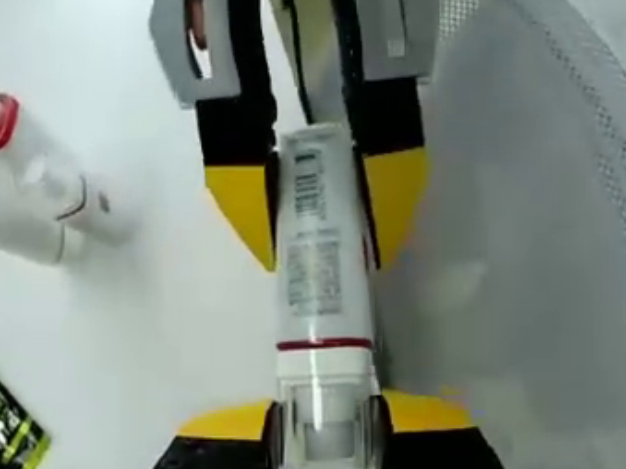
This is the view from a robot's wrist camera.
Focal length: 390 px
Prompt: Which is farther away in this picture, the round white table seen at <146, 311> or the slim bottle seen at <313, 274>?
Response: The round white table is the farther one.

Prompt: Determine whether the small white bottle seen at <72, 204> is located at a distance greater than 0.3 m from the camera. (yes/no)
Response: no

